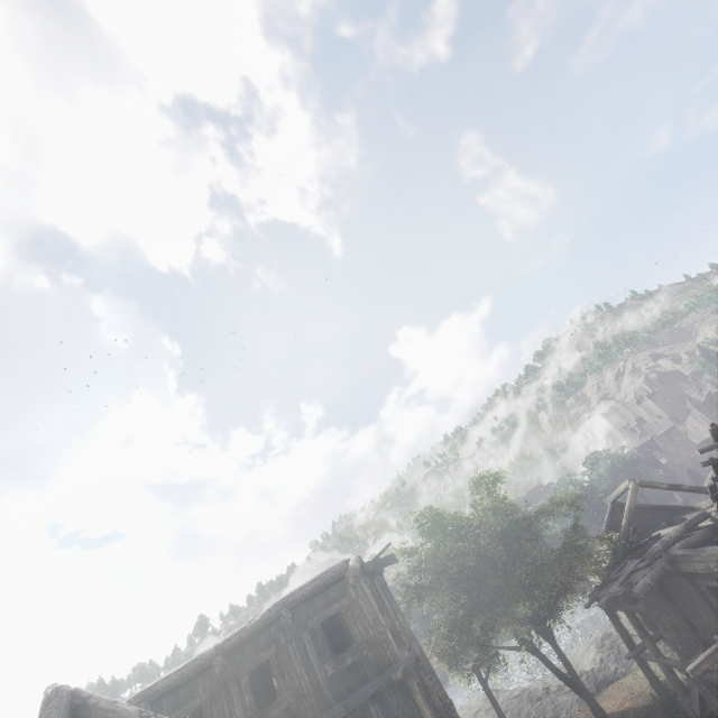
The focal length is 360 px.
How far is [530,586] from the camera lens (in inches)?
904

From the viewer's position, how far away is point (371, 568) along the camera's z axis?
12602 mm

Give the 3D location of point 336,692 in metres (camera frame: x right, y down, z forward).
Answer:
(-0.62, 8.97, 9.65)

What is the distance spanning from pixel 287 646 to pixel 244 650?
133 cm

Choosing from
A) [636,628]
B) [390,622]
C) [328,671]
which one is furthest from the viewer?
[636,628]

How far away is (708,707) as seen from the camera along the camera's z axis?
15.8 m

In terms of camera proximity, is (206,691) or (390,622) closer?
(206,691)

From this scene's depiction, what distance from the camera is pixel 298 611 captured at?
10.7 metres

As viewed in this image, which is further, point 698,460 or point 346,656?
point 698,460

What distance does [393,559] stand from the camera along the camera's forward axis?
1448 cm

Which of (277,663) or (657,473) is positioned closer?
(277,663)

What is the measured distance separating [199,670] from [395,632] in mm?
5978

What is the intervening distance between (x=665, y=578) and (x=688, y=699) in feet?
14.4

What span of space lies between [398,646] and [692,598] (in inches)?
555

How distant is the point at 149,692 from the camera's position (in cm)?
1020

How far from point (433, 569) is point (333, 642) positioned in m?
10.2

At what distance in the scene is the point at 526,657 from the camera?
40.7 meters

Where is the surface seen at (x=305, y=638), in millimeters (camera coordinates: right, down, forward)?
(-1535, 8065, 10344)

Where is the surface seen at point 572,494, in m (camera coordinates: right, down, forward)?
(12.99, 8.21, 21.81)

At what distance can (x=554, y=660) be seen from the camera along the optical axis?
37.5 meters

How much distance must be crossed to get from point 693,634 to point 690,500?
56114 millimetres

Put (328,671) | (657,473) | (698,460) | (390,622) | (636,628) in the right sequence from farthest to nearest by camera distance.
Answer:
(657,473) > (698,460) > (636,628) > (390,622) > (328,671)

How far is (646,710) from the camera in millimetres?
17516
